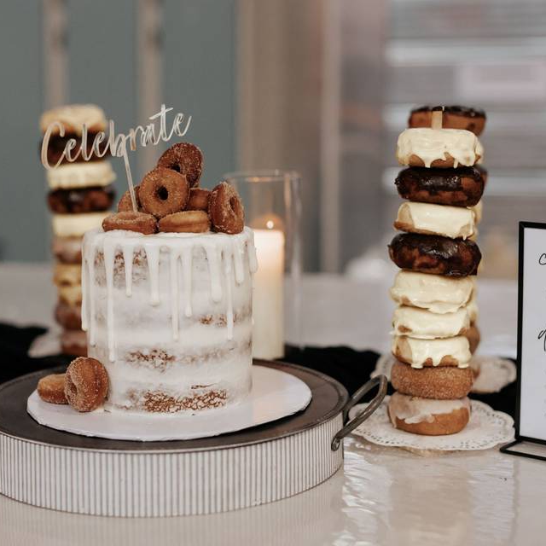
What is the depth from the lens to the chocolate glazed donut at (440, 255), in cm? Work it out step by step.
Opposite edges: (388, 250), (481, 260)
Real size across the view ≈ 10.5 cm
Size in pixels = √((481 - 388)² + (260 - 250)²) = 94 px
Focal length ≈ 1030 px
Depth = focal length · real size / size in pixels = 1030 · 10.5 / 94 = 115.1 cm
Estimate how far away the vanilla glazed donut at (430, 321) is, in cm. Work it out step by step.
Opposite edges: (391, 322), (470, 324)
Real size across the view ≈ 8.9 cm
Size in pixels = √((470 - 391)² + (324 - 322)²) = 79 px
Depth = focal length · real size / size in pixels = 1030 · 8.9 / 79 = 116.0 cm
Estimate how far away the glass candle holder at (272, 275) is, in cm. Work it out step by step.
Opposite edges: (253, 171), (282, 358)
Real size across the view ≈ 27.9 cm
Size in pixels = √((282 - 253)² + (358 - 171)²) = 189 px
Depth = focal length · real size / size in pixels = 1030 · 27.9 / 189 = 152.0 cm
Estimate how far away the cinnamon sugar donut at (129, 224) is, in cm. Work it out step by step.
Opposite edges: (103, 220), (157, 224)
Real size across the view ≈ 5.8 cm
Size in pixels = √((157 - 103)² + (224 - 220)²) = 54 px
Depth = focal length · real size / size in pixels = 1030 · 5.8 / 54 = 110.6 cm
